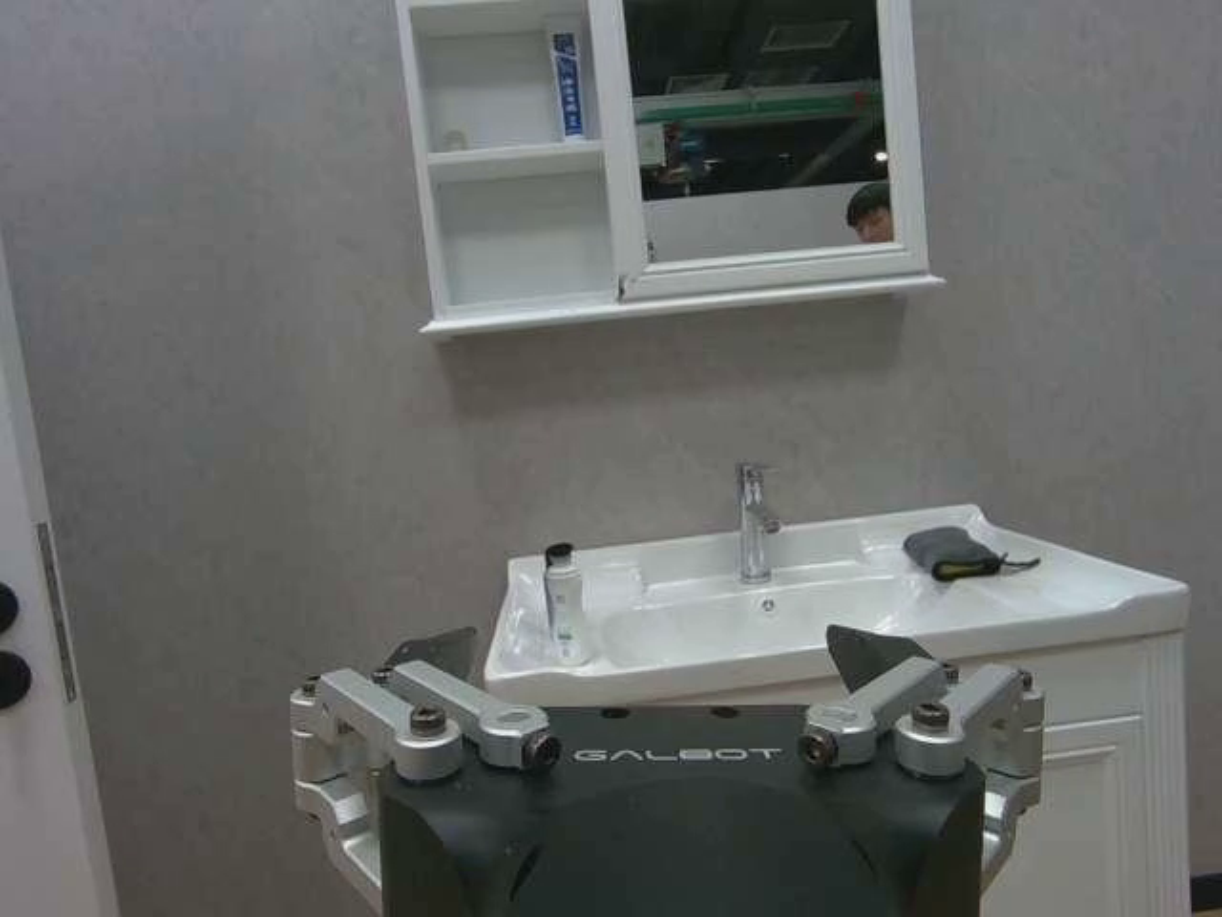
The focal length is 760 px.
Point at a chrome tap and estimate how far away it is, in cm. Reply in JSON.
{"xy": [755, 518], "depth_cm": 113.4}
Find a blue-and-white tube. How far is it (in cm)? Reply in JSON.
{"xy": [564, 83], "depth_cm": 109.2}
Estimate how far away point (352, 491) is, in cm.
116.5
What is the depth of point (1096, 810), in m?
0.848
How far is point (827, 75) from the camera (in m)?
1.095
